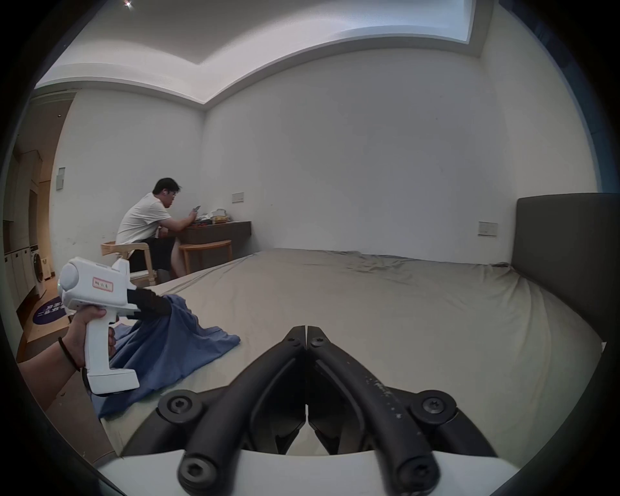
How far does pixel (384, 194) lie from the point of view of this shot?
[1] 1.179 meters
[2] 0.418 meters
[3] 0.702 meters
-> 1
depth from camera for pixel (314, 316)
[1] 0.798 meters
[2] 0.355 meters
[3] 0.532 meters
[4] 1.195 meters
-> 3
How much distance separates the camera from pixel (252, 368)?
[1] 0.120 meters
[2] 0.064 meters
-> 2
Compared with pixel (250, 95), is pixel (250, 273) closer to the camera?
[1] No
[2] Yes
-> 2
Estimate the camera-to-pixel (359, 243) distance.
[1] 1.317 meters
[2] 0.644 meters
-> 1
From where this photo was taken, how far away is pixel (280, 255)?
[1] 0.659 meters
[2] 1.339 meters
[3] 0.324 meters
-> 2
